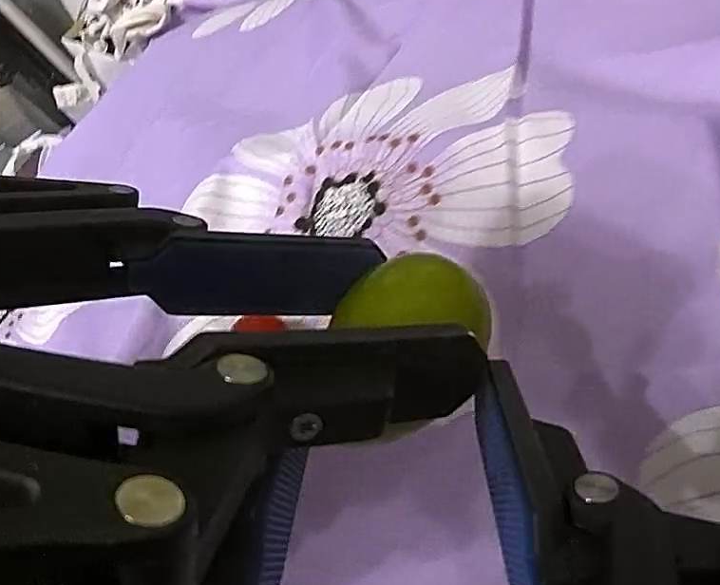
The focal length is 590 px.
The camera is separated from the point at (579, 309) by 8.4 inches.
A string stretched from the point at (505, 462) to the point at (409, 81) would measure 12.6 inches.
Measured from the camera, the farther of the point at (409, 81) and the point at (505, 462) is the point at (409, 81).
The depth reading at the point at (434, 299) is 4.6 inches.
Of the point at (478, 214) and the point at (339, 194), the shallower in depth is the point at (478, 214).
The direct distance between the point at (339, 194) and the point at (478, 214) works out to 3.1 inches.
